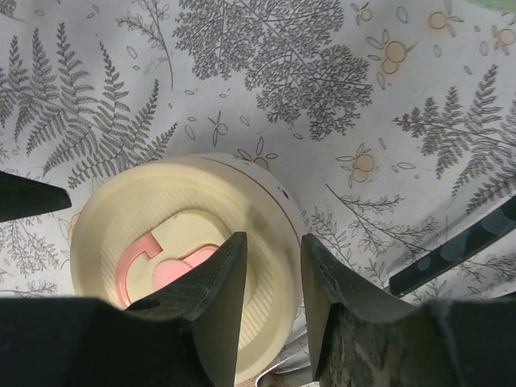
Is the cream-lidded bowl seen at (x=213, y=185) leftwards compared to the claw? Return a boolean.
true
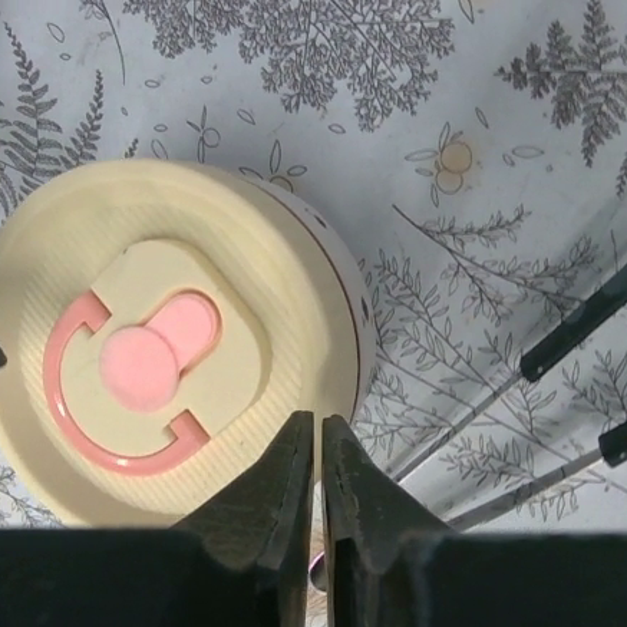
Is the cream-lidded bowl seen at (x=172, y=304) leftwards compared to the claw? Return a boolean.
true
